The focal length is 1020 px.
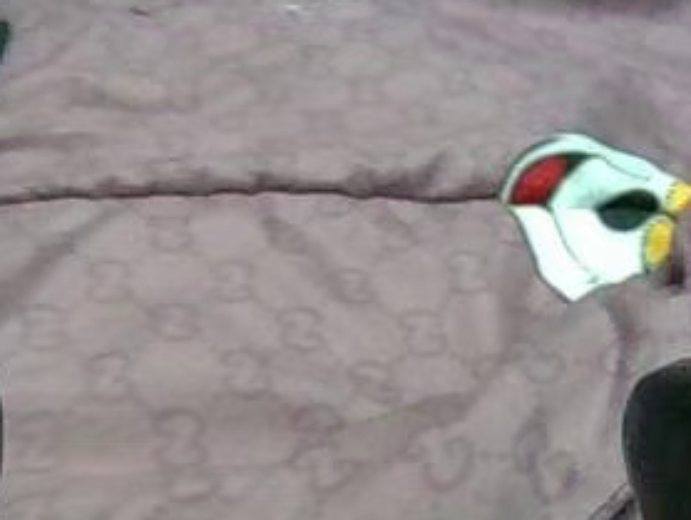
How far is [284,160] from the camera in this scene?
32.0cm

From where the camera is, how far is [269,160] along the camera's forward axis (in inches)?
12.61

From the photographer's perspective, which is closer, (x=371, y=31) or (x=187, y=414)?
(x=187, y=414)

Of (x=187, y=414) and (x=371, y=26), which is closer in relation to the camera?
(x=187, y=414)

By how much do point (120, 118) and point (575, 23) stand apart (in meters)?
0.20

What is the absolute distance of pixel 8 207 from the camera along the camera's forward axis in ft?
0.99

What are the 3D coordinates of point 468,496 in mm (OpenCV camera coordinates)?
(25, 49, 209)

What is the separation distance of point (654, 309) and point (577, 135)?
126 millimetres

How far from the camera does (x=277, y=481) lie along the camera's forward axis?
0.21 m

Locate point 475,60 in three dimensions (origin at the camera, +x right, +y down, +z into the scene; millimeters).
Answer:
(48, -74, 395)

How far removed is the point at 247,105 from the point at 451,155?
74mm

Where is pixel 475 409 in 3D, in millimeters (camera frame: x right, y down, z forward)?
(28, 32, 218)

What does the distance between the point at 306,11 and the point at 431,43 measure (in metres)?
0.05

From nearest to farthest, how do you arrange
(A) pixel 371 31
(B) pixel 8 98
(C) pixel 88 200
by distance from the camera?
(C) pixel 88 200, (B) pixel 8 98, (A) pixel 371 31

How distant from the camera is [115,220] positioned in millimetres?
294

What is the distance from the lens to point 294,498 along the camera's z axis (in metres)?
0.20

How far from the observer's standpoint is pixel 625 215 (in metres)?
0.33

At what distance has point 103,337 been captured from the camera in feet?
0.85

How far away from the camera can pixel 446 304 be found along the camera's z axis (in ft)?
0.93

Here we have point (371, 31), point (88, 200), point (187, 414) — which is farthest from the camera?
point (371, 31)

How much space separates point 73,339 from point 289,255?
0.220ft

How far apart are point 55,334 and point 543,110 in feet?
0.64
